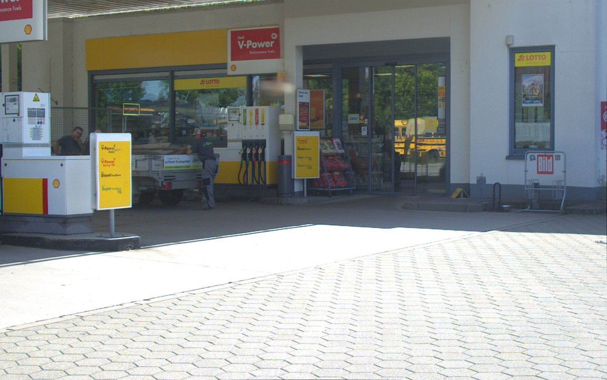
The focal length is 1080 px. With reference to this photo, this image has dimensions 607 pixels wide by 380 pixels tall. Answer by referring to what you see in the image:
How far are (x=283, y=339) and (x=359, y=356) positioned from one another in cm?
86

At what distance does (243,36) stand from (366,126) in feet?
19.0

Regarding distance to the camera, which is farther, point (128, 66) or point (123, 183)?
point (128, 66)

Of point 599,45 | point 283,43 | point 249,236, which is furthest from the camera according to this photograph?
point 283,43

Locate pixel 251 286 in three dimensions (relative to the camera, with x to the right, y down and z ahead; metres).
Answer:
(-0.51, 1.01, 11.09)

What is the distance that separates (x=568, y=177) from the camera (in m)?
20.8

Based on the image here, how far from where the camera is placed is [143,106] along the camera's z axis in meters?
29.7

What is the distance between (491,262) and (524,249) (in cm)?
137

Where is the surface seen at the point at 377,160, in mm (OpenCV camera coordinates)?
(1870, -627, 26588)

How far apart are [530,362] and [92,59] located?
22.6 metres

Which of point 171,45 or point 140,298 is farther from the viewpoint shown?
point 171,45

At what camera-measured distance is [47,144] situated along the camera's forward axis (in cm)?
1524

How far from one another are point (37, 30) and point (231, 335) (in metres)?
7.92

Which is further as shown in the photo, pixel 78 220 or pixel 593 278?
pixel 78 220

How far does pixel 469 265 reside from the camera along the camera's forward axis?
40.9 ft

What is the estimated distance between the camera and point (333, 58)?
24.1 metres

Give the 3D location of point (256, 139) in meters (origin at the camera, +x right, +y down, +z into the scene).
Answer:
(-0.98, -1.01, 23.61)

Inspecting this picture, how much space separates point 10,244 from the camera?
14.9m

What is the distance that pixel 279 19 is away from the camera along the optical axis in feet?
81.9

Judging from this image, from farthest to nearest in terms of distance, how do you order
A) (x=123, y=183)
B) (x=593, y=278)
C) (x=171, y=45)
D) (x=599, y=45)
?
(x=171, y=45)
(x=599, y=45)
(x=123, y=183)
(x=593, y=278)

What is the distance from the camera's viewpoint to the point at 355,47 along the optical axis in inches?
934

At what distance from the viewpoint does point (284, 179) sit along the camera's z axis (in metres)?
23.5

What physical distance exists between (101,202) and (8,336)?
18.9ft
